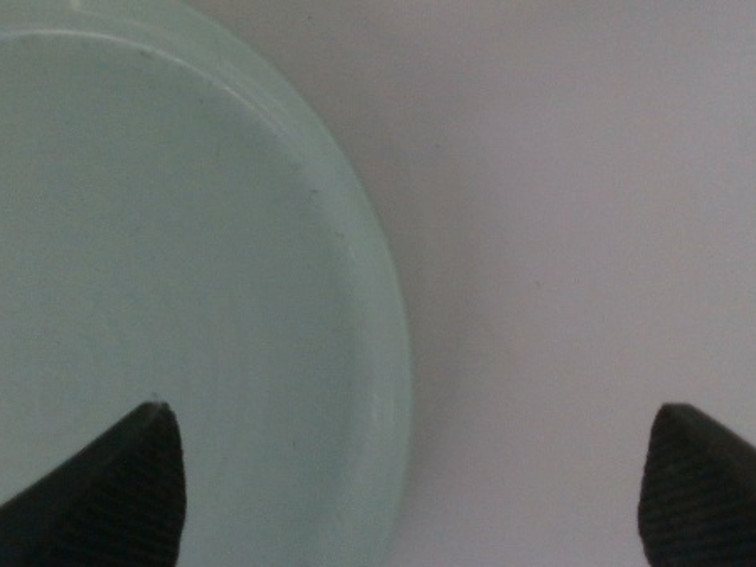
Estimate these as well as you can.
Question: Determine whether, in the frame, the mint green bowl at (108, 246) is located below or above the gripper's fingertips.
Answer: In the frame, the mint green bowl at (108, 246) is above the gripper's fingertips.

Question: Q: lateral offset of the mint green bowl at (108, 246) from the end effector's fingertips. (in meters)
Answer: Just about 0.071 meters to the left.

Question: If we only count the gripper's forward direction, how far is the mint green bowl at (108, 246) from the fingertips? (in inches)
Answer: Estimated 3.1 inches.

